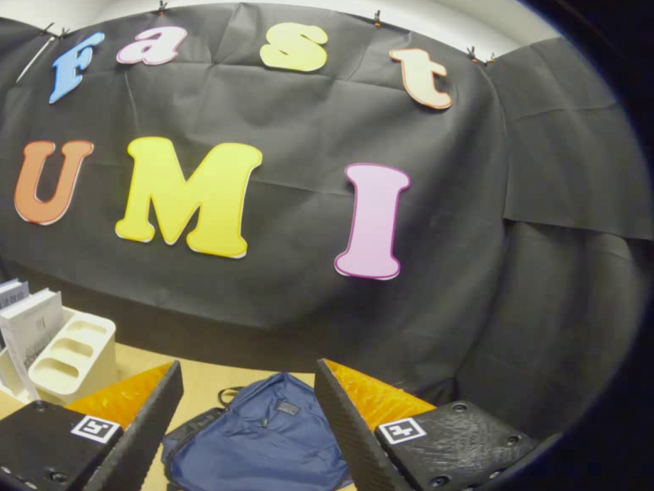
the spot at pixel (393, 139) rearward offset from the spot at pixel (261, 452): 36.2 cm
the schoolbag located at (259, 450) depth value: 33.0 cm
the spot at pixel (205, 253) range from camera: 60.0 cm
